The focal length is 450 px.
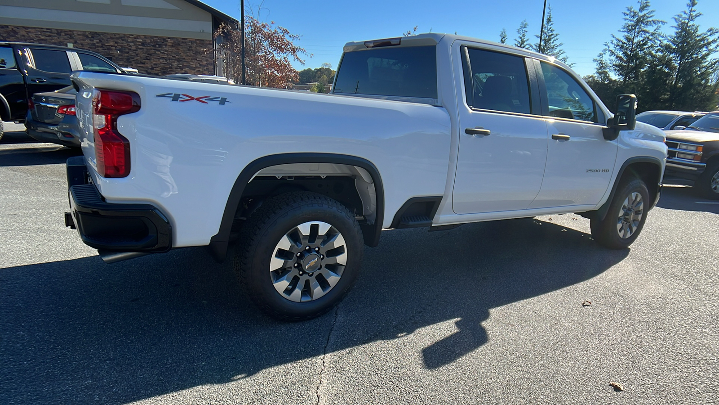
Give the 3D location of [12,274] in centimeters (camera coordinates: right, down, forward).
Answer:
(-272, 56, 355)

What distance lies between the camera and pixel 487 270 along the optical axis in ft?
14.3

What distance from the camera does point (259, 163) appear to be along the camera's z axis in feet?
8.92

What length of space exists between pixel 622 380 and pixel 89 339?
322cm

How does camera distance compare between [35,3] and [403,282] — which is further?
[35,3]

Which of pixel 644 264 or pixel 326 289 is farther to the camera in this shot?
pixel 644 264

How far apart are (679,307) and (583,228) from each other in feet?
8.33

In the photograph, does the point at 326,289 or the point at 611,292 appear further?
the point at 611,292

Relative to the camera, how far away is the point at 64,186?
632 centimetres

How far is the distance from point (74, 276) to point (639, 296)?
4.71 metres

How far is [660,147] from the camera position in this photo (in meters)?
5.16

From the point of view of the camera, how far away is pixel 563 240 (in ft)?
18.1

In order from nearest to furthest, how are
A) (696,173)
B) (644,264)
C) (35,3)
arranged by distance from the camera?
(644,264), (696,173), (35,3)

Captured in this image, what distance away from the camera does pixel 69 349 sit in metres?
2.62

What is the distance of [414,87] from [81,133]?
8.37 feet

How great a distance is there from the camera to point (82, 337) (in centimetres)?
276

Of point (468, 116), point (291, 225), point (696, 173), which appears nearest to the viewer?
point (291, 225)

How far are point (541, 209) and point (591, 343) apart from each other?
156 cm

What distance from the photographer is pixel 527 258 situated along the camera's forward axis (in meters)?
4.75

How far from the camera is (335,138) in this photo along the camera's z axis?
293 centimetres

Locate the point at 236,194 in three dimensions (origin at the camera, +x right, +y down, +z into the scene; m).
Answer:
(-0.74, -0.05, 2.72)

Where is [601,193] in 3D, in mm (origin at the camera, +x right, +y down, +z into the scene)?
(2551, -97, 4758)

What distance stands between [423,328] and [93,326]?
2.17m
